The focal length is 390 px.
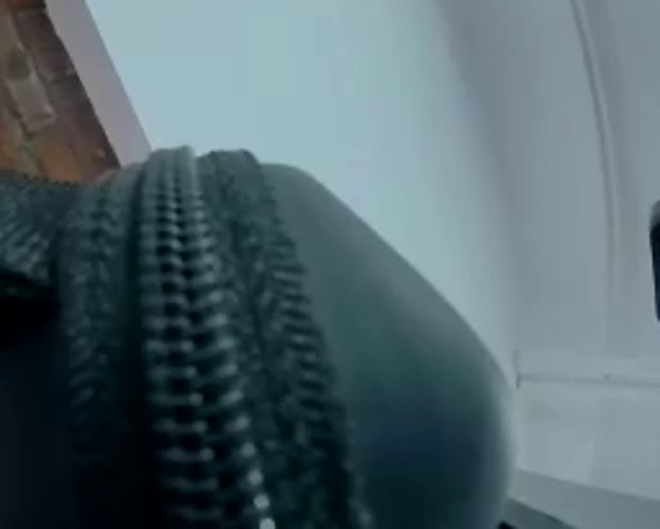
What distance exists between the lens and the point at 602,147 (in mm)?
1412

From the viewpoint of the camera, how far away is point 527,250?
5.766 ft

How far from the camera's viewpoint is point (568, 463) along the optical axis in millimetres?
2007

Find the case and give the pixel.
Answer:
(211, 427)

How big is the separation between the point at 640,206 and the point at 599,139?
323 mm

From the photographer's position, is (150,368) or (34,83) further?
(34,83)

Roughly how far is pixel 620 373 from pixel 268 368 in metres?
2.22

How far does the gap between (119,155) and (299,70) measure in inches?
13.33

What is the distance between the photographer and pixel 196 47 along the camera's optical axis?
0.46 metres

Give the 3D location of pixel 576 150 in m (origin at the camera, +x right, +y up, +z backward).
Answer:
(1.024, 0.468, -1.469)

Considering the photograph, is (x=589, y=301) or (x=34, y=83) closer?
(x=34, y=83)

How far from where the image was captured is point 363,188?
77.1 cm

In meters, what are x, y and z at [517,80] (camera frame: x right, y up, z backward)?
(0.788, 0.755, -1.479)

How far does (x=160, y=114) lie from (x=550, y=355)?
6.789 ft

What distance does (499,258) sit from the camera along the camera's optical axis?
1.62 metres

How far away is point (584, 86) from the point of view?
53.37 inches

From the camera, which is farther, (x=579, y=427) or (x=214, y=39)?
(x=579, y=427)

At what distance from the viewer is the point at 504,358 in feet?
5.64
